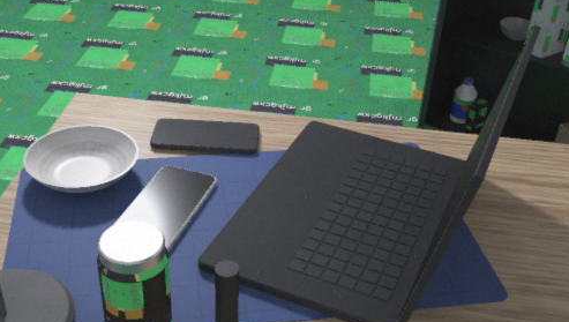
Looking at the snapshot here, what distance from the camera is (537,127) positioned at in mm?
2307

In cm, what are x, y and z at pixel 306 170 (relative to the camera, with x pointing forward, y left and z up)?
(93.8, -2.8, -1.2)

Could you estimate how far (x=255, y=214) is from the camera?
2.817ft

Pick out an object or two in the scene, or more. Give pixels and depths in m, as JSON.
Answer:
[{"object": "phone", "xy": [170, 201], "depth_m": 0.877}, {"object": "cylinder", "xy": [226, 296], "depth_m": 0.694}, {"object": "laptop", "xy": [358, 218], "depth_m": 0.860}]

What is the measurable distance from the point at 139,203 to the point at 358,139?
0.315m

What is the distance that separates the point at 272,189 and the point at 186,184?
107 millimetres

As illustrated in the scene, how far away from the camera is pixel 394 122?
7.561 feet

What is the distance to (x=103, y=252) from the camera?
627 millimetres

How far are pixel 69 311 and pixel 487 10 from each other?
1.817 metres

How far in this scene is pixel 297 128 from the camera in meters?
1.045

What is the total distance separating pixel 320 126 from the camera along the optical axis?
1028 millimetres

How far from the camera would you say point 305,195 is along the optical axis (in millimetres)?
893

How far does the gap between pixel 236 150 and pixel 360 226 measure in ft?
0.718

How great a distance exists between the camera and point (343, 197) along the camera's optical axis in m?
0.892

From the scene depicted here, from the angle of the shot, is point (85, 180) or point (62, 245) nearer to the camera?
point (62, 245)

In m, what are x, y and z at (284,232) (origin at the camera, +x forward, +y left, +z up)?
(0.834, 0.000, -0.081)

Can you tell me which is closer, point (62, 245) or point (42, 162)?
point (62, 245)
